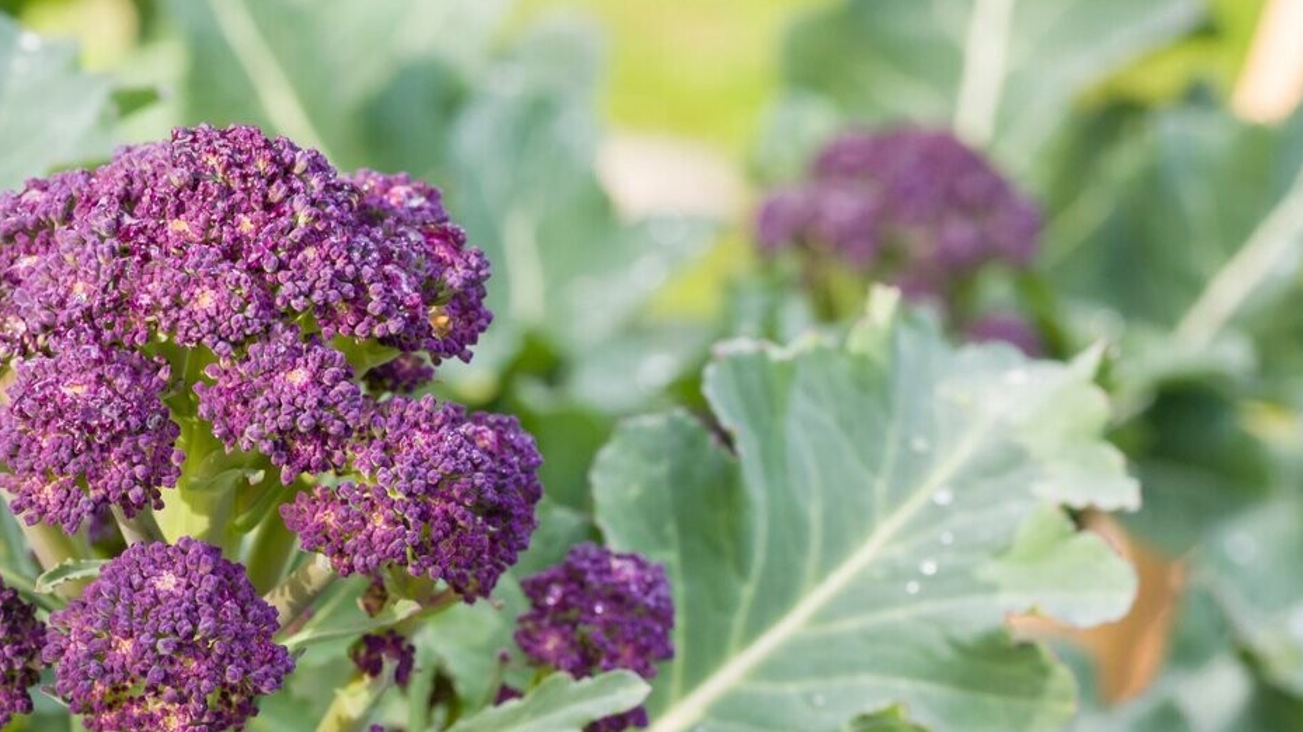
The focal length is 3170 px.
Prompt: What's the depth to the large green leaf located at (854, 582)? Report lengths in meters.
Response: I'd say 0.755 m.

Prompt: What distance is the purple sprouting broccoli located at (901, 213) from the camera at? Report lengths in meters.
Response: Roughly 1.010 m.

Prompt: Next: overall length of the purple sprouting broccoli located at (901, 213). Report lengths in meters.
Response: That's around 0.089 m.

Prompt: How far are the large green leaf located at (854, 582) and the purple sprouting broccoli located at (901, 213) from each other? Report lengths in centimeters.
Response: Around 28.8 cm.

